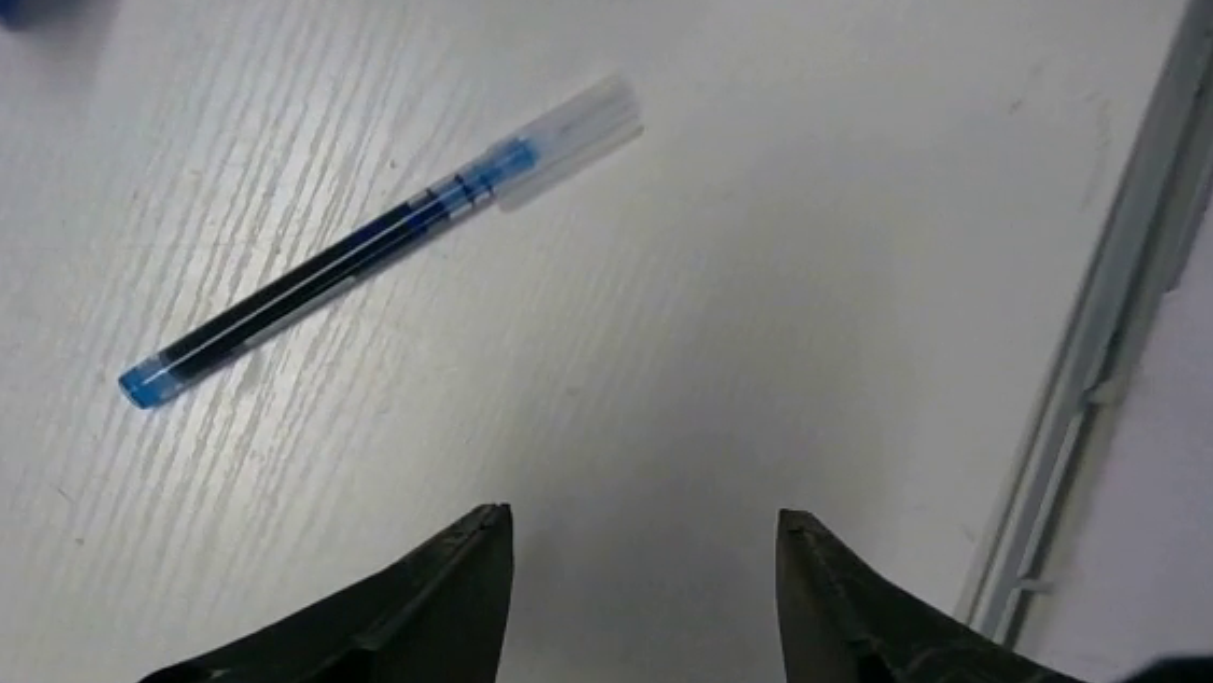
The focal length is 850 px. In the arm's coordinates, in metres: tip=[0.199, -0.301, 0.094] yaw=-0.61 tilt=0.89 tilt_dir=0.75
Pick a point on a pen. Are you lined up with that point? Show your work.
Pen: at (597, 119)
Where the gripper would land, going straight down: (576, 489)
Offset right in the image ≈ 0.005 m
Offset up in the image ≈ 0.099 m
Image right, in the arm's axes = (cos(yaw), sin(yaw)) = (cos(-0.61), sin(-0.61)) = (0.820, -0.573)
Image up, in the arm's axes = (-sin(yaw), cos(yaw)) = (0.573, 0.820)
Move = offset right · image right + offset up · image up = 0.005 · (0.820, -0.573) + 0.099 · (0.573, 0.820) = (0.061, 0.078) m
New position = tip + move = (0.199, -0.301) + (0.061, 0.078) = (0.260, -0.223) m
Distance to move = √(0.061² + 0.078²) = 0.099 m
Lined up (within 0.02 m)? 0.099 ≥ 0.02, so no
